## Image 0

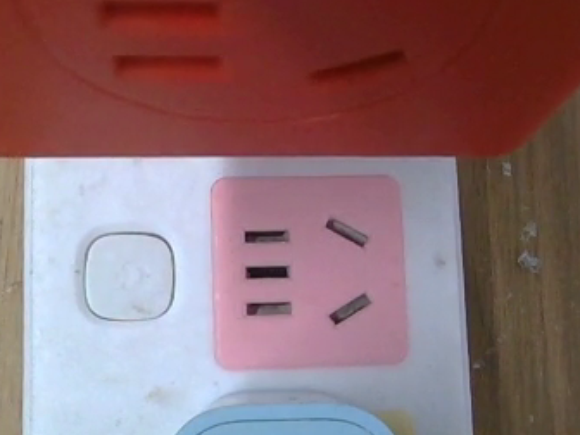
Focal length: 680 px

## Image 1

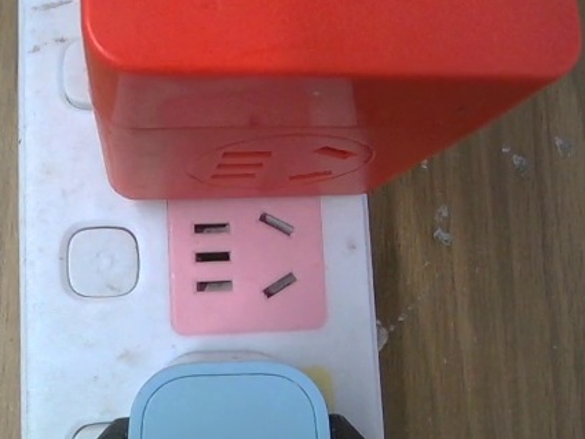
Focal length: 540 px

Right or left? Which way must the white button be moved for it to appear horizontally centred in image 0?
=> right
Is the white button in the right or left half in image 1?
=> left
